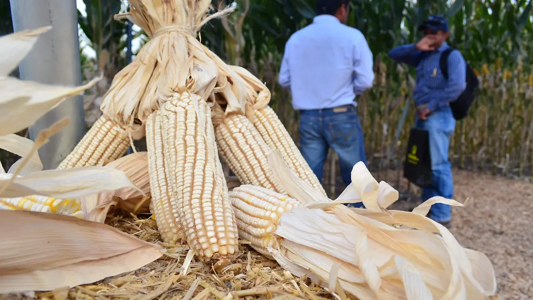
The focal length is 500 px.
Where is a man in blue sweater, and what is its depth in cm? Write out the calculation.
Pixel: (435, 103)
Endpoints: (430, 17), (444, 225)
Size in pixels = √((444 - 430)² + (225 - 17)²) = 208 px
Actual size ≈ 165.4 cm
Depth = focal length × actual size / size in pixels = 500 × 165.4 / 208 = 397.6 cm
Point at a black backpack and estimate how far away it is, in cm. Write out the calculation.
Pixel: (468, 92)
Endpoints: (450, 47), (467, 114)
Size in pixels = √((467 - 450)² + (114 - 47)²) = 69 px
Actual size ≈ 55.0 cm
Depth = focal length × actual size / size in pixels = 500 × 55.0 / 69 = 398.6 cm
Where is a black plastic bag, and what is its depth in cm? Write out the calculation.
Pixel: (418, 159)
Endpoints: (418, 129), (419, 186)
Size in pixels = √((419 - 418)² + (186 - 129)²) = 57 px
Actual size ≈ 46.9 cm
Depth = focal length × actual size / size in pixels = 500 × 46.9 / 57 = 411.4 cm
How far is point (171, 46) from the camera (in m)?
2.109
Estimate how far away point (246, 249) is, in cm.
178.0
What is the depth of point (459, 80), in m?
3.743
